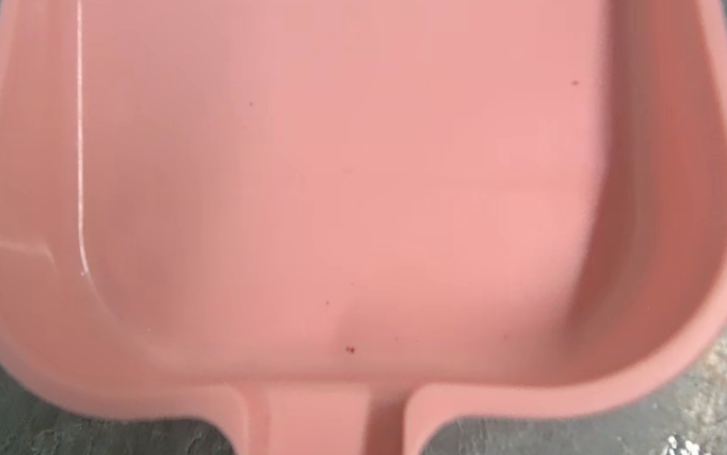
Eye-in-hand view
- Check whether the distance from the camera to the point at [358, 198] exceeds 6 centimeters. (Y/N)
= Y
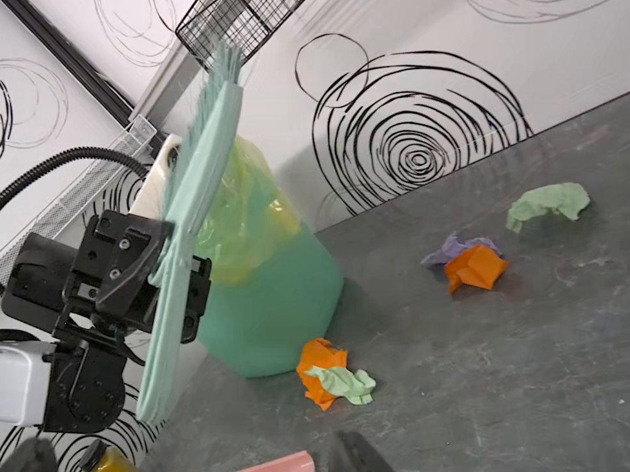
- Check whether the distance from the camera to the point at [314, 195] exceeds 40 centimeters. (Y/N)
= Y
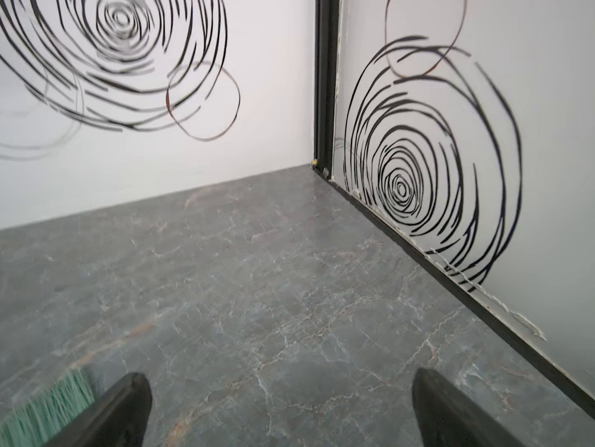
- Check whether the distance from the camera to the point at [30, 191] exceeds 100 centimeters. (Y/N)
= N
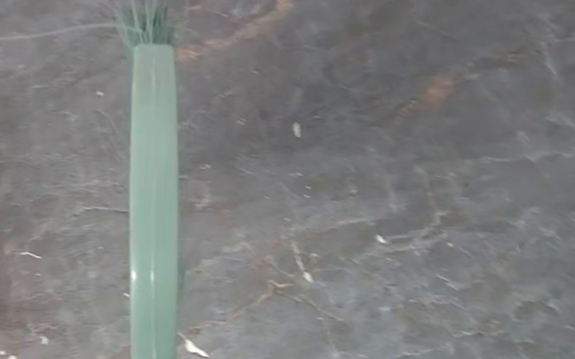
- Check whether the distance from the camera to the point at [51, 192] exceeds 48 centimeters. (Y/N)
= N
